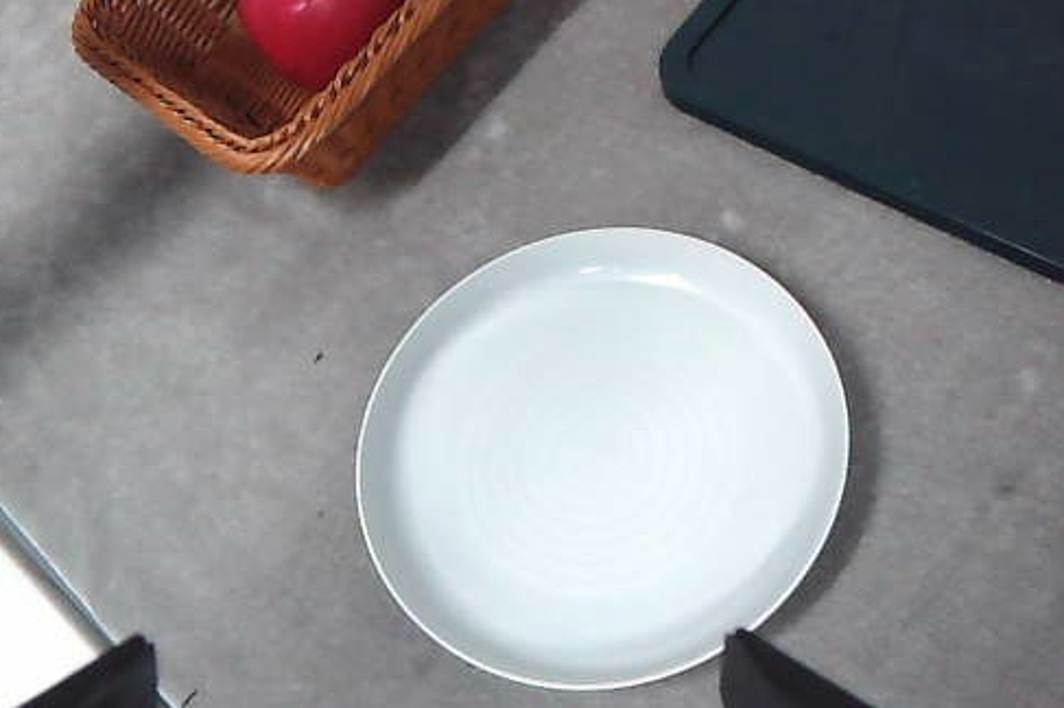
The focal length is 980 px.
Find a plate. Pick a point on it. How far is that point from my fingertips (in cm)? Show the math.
Where the fingertips would meet: pixel (446, 663), depth ≈ 12.3 cm
Plate: pixel (604, 440), depth ≈ 38.3 cm
Ahead = object depth - fingertip depth = 38.3 - 12.3 = 26.0 cm
Right of the fingertips ≈ 6.3 cm
Down from the fingertips ≈ -2.5 cm
Straight-line distance = sqrt(ahead^2 + right^2 + down^2) = sqrt(26.0^2 + 6.3^2 + (-2.5)^2) = 26.9 cm
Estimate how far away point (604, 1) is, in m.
0.47
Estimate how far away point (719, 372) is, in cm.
37.6
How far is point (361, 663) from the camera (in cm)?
38.6
